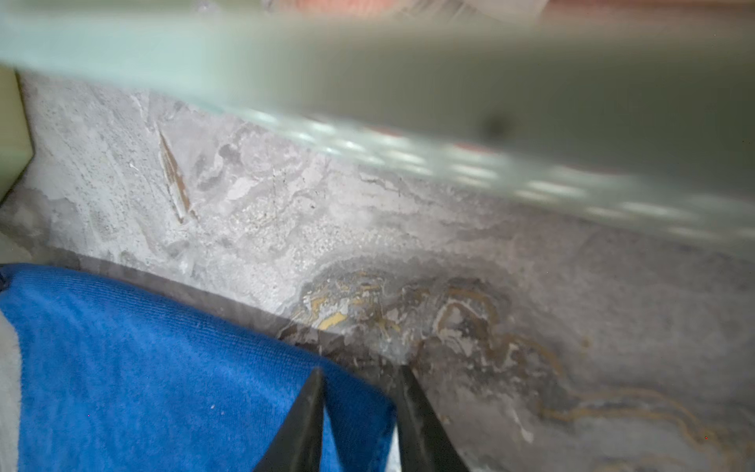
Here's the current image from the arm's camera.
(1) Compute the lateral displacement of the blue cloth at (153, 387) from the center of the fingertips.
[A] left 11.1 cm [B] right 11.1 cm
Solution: [A]
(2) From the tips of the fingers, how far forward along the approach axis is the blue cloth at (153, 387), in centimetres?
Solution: 3.1 cm
